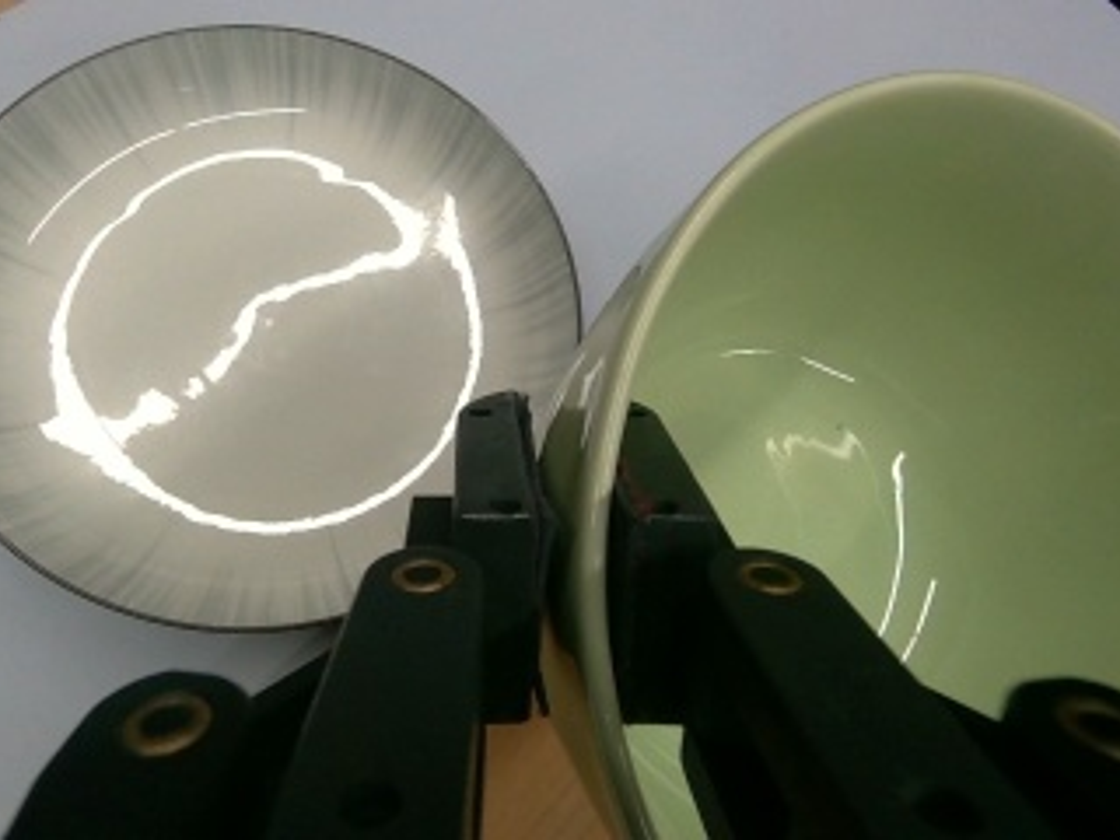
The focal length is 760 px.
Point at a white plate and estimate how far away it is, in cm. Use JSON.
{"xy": [243, 267], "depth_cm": 23.5}
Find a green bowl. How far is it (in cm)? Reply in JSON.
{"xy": [922, 470], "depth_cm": 15.4}
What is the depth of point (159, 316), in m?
0.227
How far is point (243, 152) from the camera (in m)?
0.242
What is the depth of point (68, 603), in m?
0.206
